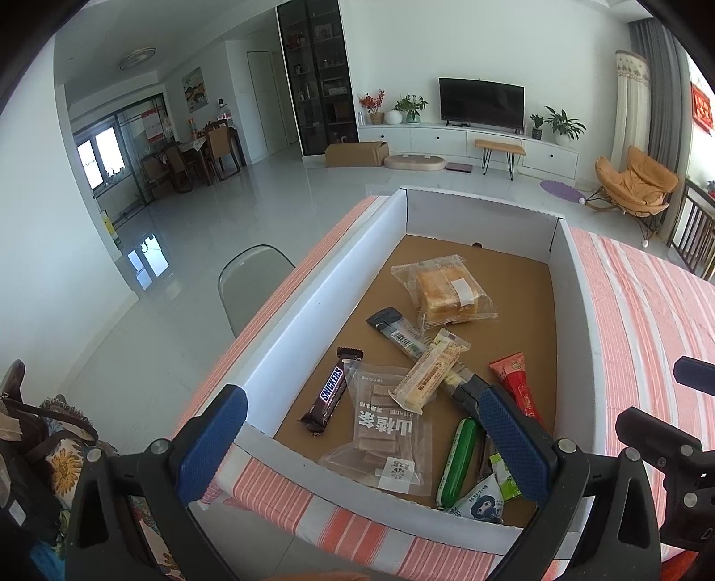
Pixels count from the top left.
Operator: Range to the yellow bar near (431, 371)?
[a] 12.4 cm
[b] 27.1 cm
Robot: [b]
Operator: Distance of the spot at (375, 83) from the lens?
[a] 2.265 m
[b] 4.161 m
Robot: [a]
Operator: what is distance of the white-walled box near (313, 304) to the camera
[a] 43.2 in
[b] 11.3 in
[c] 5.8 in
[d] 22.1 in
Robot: [b]
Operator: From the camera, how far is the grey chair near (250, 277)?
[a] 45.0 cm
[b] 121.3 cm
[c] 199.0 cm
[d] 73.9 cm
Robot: [d]
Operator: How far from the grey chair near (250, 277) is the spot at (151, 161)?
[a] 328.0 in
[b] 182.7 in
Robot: [b]
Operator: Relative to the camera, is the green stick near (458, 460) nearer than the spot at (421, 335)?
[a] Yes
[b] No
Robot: [a]
